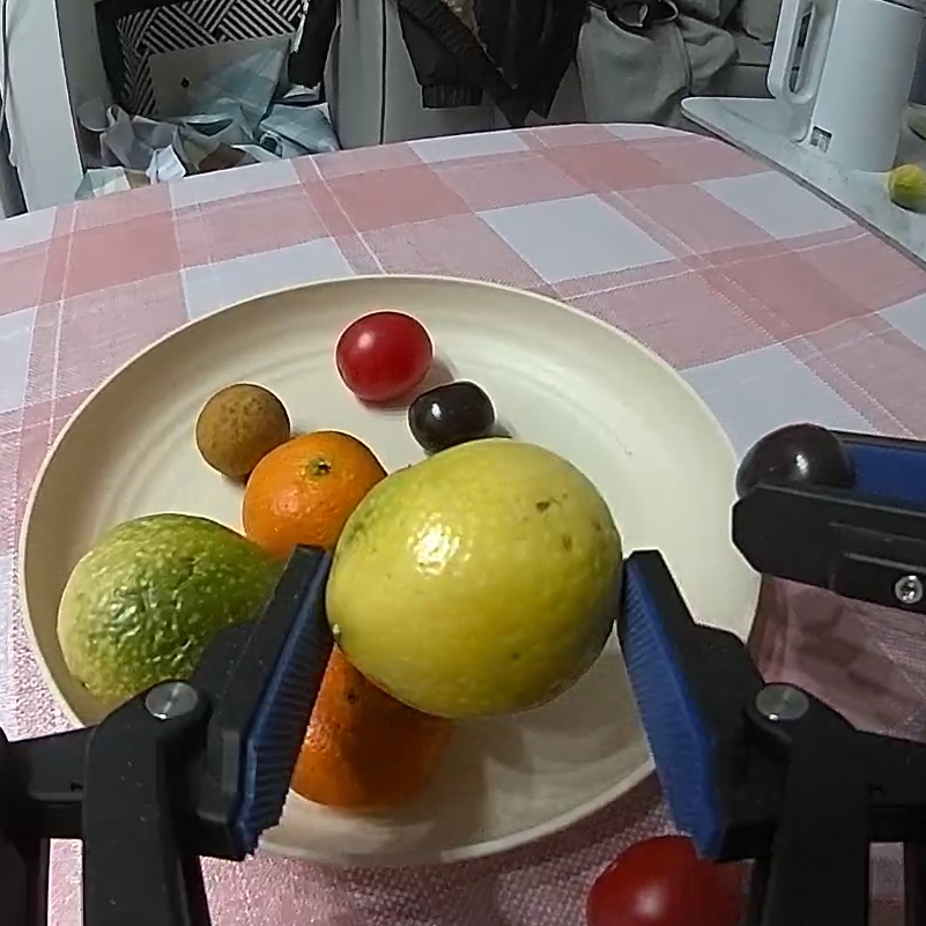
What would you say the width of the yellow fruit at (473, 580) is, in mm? Around 45 millimetres across.
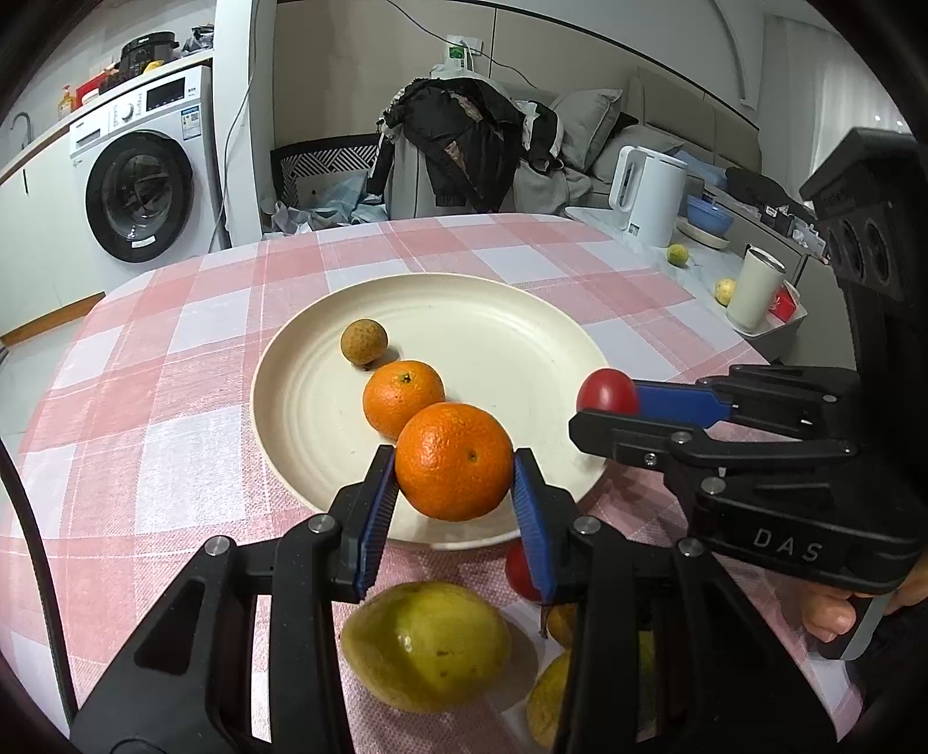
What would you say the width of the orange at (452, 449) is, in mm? Around 37 millimetres across.
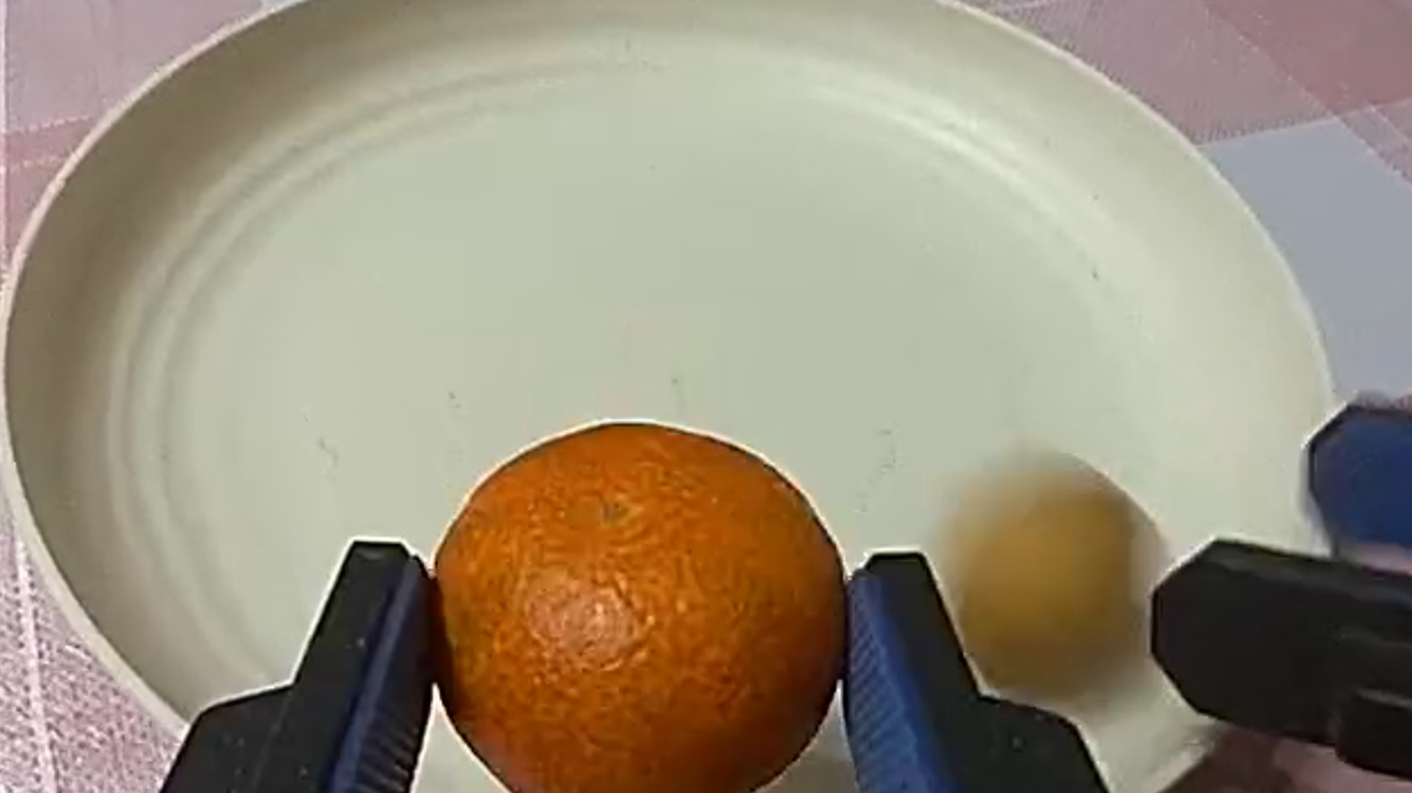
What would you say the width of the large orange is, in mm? Around 35 millimetres across.
